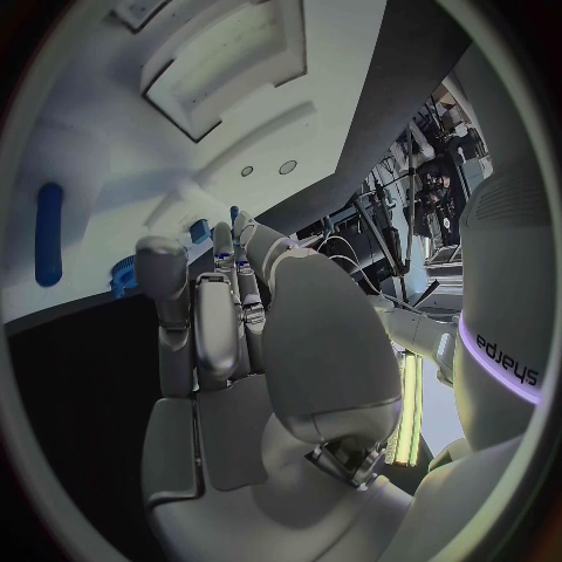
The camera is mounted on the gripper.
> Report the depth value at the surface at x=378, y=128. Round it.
15 centimetres
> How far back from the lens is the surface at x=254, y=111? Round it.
8 centimetres
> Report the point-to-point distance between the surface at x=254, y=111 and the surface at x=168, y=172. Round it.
7 centimetres
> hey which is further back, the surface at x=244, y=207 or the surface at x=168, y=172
the surface at x=244, y=207
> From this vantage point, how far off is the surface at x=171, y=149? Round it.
8 centimetres
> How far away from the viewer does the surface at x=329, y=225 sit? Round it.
124 centimetres
